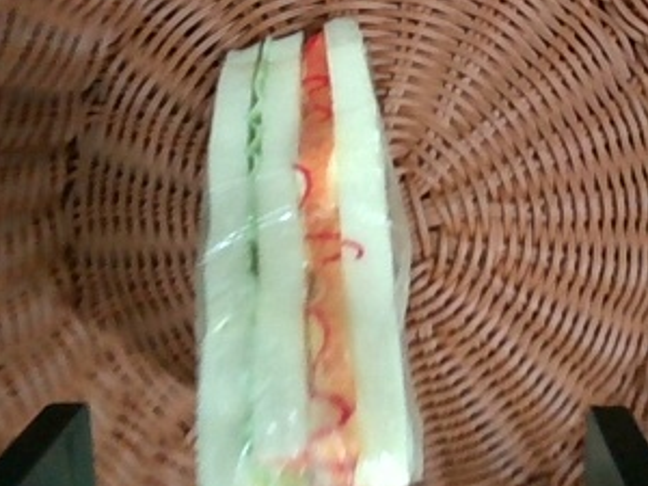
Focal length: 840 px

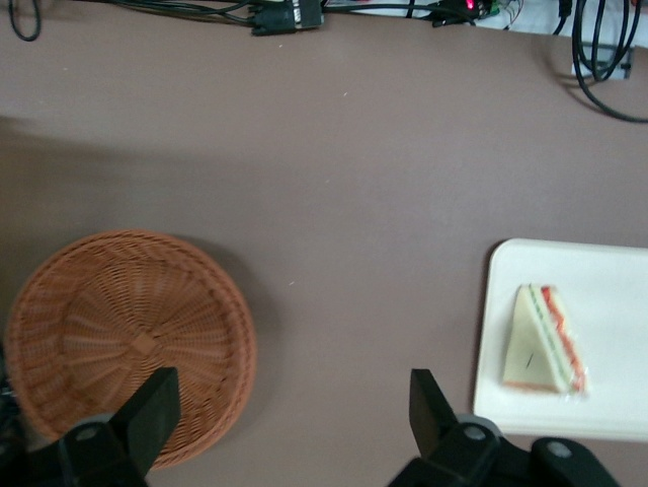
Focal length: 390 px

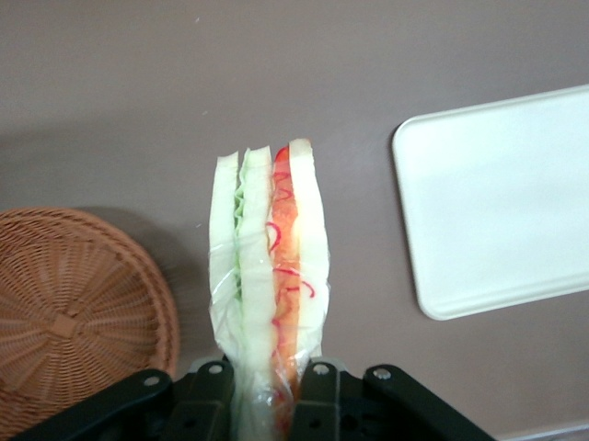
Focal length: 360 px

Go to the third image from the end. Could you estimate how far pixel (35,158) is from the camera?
11.3 in.

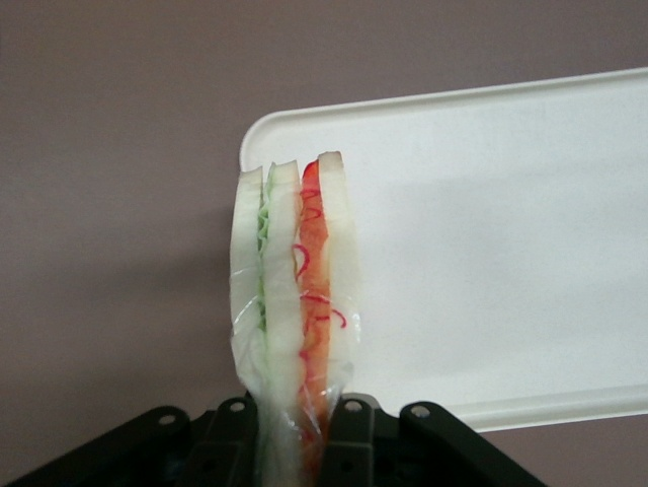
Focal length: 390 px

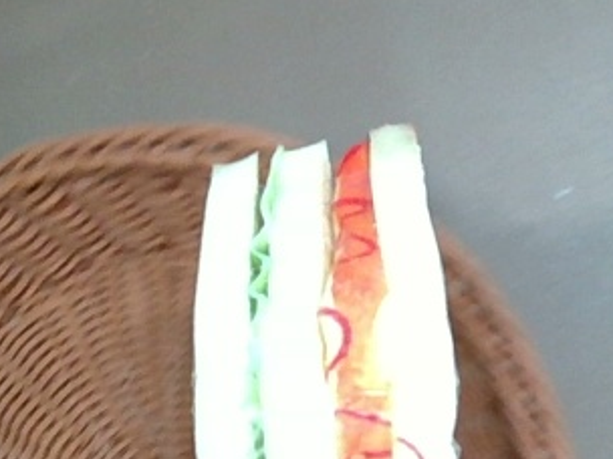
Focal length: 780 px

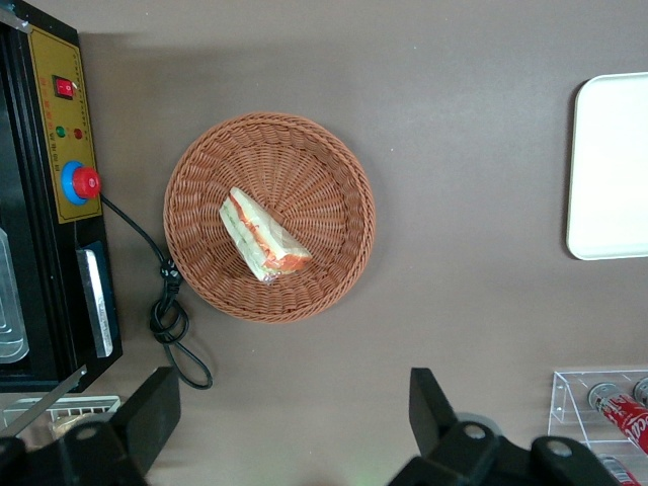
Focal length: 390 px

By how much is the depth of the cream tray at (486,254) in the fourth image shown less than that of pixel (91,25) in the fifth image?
1.9 in.

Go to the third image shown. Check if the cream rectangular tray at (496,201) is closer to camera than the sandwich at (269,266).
No.

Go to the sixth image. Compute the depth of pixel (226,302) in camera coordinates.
22.5 in.

